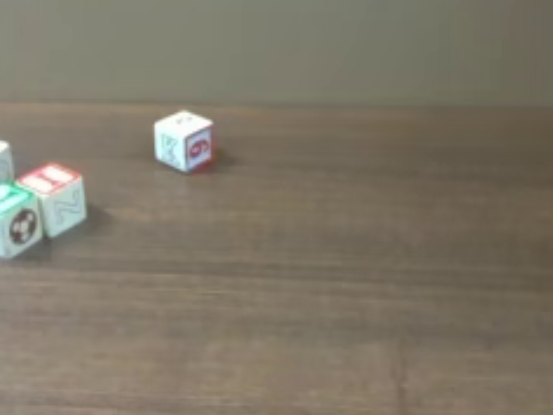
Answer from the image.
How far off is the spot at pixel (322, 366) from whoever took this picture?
The spot at pixel (322, 366) lies at roughly 37.0 cm from the camera.
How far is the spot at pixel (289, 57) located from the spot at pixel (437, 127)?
Between the spot at pixel (289, 57) and the spot at pixel (437, 127), the distance is 13.2 cm.
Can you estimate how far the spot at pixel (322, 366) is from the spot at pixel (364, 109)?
The actual distance between the spot at pixel (364, 109) and the spot at pixel (322, 366) is close to 30.4 cm.
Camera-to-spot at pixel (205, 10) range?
The depth at the spot at pixel (205, 10) is 59.6 cm.
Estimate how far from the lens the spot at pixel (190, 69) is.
In camera coordinates, the spot at pixel (190, 69) has a depth of 62.3 cm.
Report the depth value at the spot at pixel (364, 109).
Seen from the camera, the spot at pixel (364, 109) lies at a depth of 62.6 cm.
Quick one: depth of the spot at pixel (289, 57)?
The spot at pixel (289, 57) lies at roughly 61.8 cm from the camera.
